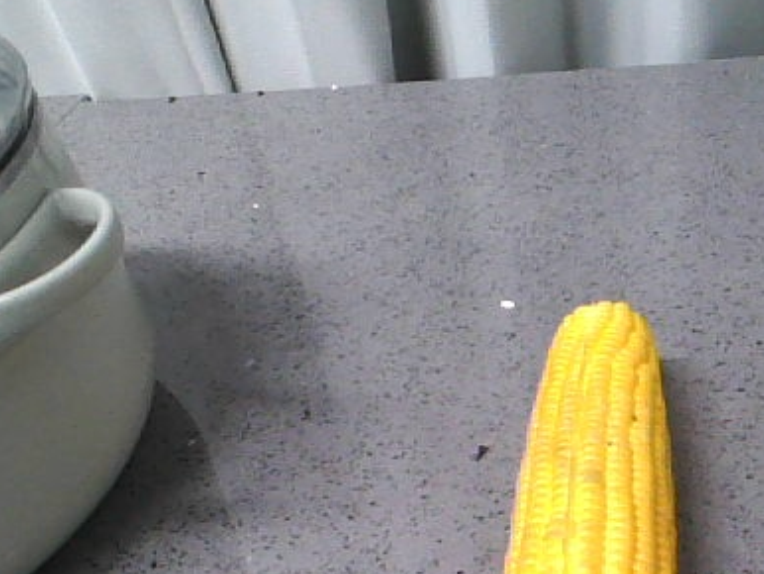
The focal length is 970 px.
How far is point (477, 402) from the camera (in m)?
0.402
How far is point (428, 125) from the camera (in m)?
0.598
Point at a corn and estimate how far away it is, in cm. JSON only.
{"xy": [590, 559], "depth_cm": 27.5}
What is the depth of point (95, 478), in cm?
35.3
